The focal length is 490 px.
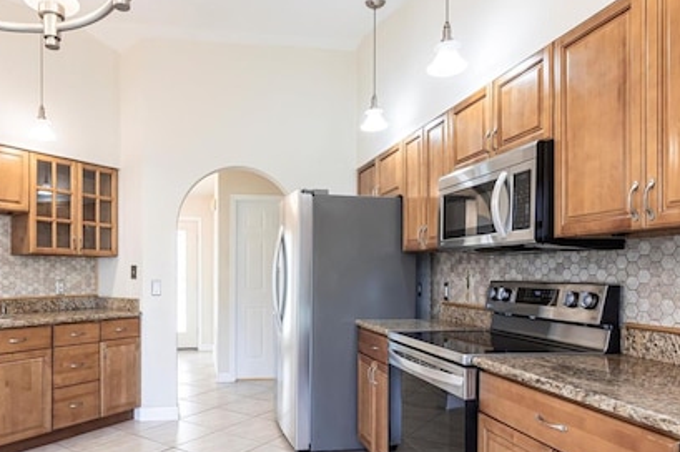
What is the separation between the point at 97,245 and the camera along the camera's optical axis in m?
3.91

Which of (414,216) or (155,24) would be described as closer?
(414,216)

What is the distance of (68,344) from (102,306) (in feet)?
2.58

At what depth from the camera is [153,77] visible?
412 cm

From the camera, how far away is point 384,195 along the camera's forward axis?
3840 mm

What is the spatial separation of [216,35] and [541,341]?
3443mm

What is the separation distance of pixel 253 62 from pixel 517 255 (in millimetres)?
2808

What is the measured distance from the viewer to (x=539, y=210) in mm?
2162

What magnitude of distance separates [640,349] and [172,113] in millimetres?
3635

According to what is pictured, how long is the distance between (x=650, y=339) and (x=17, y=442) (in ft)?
12.0

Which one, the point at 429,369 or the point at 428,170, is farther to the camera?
the point at 428,170

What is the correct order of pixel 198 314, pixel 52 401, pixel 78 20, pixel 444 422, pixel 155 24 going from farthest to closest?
pixel 198 314 → pixel 155 24 → pixel 52 401 → pixel 444 422 → pixel 78 20

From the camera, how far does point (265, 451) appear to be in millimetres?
3236

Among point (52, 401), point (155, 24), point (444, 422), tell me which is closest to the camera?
point (444, 422)

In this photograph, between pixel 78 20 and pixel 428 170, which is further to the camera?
pixel 428 170

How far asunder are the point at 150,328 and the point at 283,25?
8.95 feet

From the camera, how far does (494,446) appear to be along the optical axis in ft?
5.96

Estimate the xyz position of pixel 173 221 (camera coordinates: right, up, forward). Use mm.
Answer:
(-1439, 36, 4068)

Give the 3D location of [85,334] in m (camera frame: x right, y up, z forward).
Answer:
(-1.94, -0.83, 3.44)

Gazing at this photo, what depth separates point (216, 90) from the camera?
426 centimetres

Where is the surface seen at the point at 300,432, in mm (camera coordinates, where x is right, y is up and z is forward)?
(-275, -1400, 3194)

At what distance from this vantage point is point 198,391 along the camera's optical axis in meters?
4.84

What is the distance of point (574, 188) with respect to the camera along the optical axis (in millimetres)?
2057
